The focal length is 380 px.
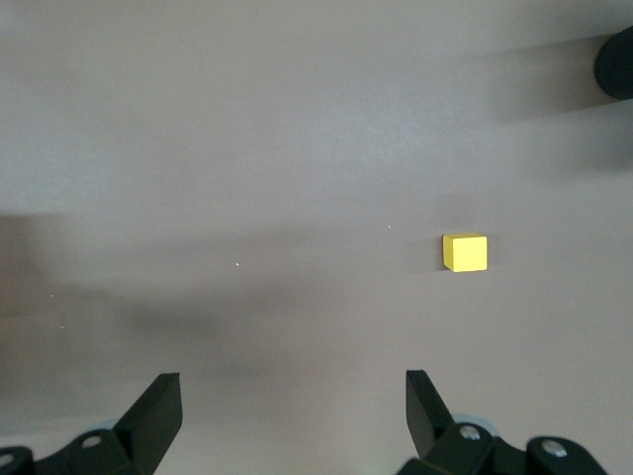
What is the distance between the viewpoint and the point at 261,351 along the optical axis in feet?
2.074

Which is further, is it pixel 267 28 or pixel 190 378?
pixel 190 378

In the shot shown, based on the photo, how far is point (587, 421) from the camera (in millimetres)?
641

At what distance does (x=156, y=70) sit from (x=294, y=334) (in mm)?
459

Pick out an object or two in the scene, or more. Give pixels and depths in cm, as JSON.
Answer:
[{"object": "block", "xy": [465, 252], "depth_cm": 55.3}]

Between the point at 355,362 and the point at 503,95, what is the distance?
0.475 meters

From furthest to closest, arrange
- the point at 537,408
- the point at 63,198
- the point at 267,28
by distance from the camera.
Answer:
the point at 537,408, the point at 63,198, the point at 267,28

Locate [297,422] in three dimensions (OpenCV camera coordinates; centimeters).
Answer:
(-3.7, 31.3, 65.1)

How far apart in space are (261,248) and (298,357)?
19.1 cm

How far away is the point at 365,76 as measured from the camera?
1.851 feet

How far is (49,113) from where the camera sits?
57.8cm

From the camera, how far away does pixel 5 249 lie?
61.1 cm

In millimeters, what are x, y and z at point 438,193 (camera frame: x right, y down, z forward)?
(185, -70, 590)

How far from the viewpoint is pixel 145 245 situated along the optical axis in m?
0.608

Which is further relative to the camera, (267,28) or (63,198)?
(63,198)

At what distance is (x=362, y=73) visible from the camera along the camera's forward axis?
0.563 m

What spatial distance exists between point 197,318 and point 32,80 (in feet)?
1.439

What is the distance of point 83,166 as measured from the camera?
1.935 feet
